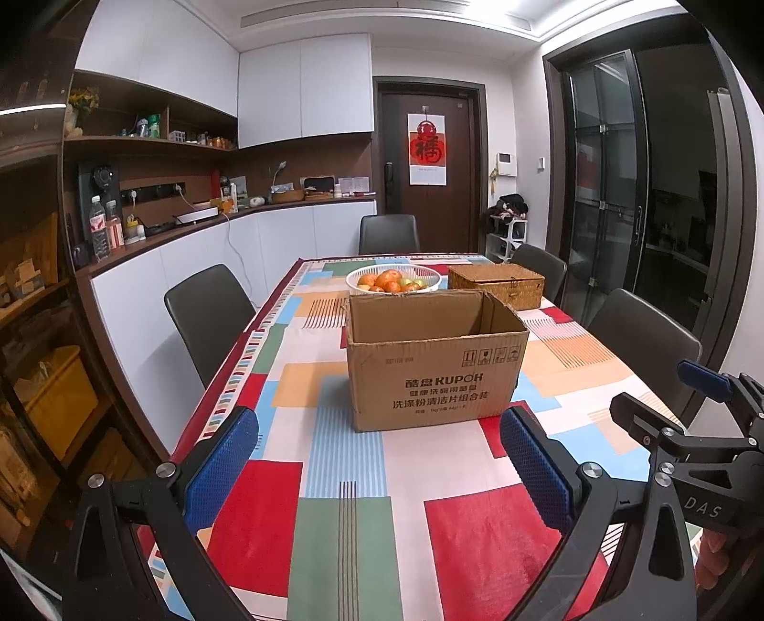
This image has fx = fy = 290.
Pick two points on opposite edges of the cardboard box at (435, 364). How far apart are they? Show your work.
True size ~ 21.0 cm
Opposite edges: (432, 290), (438, 425)
Size in the image = sqrt((438 - 432)**2 + (425 - 290)**2) = 135 px
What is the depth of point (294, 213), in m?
1.988
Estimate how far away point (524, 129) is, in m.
1.838
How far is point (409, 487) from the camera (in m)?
0.315
